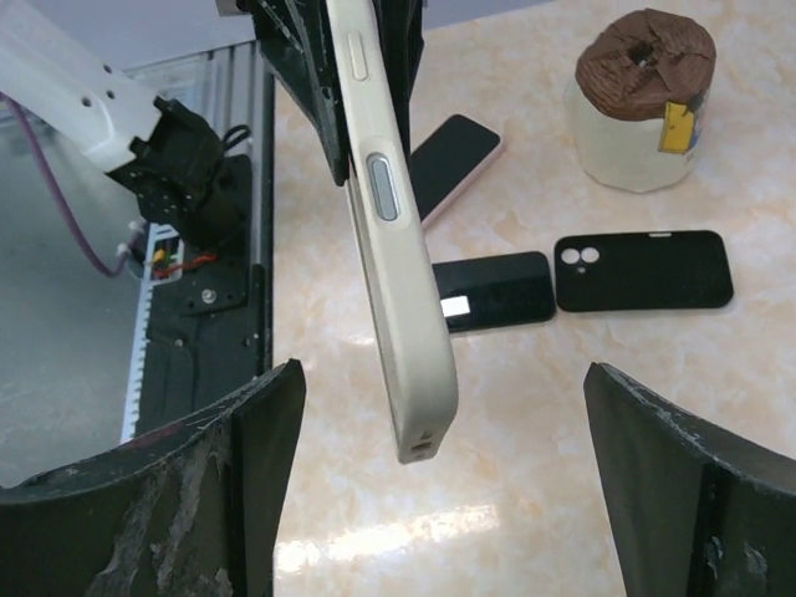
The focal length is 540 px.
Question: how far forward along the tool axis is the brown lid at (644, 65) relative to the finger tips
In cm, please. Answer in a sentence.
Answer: Counting only the direction the gripper points, the brown lid at (644, 65) is ahead of the jaw tips by 37.0 cm.

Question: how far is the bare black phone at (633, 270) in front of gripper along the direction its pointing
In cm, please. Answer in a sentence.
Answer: For the fingertips to be even with the bare black phone at (633, 270), the arm must advance 25.7 cm.

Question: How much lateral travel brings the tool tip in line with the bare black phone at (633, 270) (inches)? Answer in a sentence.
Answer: Compared with the fingertips, the bare black phone at (633, 270) sits off to the side by 6.4 in to the right.

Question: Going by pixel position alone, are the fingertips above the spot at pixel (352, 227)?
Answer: No.

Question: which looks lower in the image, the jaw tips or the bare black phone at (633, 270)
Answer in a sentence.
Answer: In the image, the jaw tips appear lower than the bare black phone at (633, 270).

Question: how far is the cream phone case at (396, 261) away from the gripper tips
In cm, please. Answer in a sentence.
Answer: The separation between the fingertips and the cream phone case at (396, 261) measures 4.8 cm.

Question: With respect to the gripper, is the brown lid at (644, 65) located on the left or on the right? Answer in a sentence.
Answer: Relative to my fingers, the brown lid at (644, 65) is on my right.

